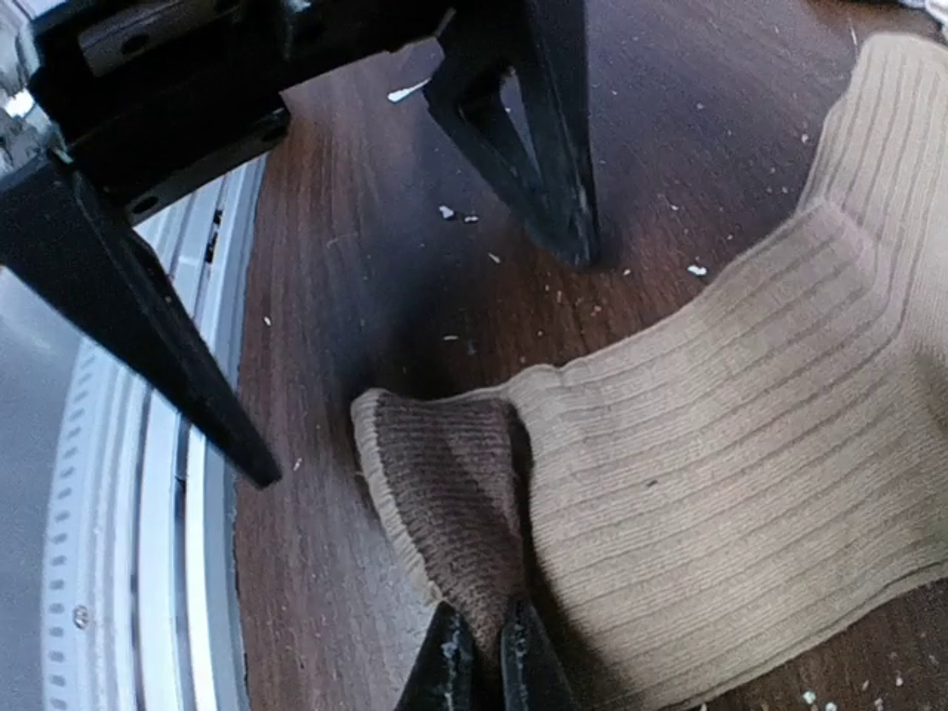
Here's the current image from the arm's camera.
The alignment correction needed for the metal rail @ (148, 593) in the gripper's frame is 12.0 centimetres left and 4.7 centimetres down.
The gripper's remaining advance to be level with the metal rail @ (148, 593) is 3.0 centimetres.
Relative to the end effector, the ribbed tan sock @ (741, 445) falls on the right.
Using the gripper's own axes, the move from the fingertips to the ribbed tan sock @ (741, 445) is 5.5 centimetres right, 2.9 centimetres up and 2.0 centimetres forward.
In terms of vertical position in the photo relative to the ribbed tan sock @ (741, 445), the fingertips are further down.
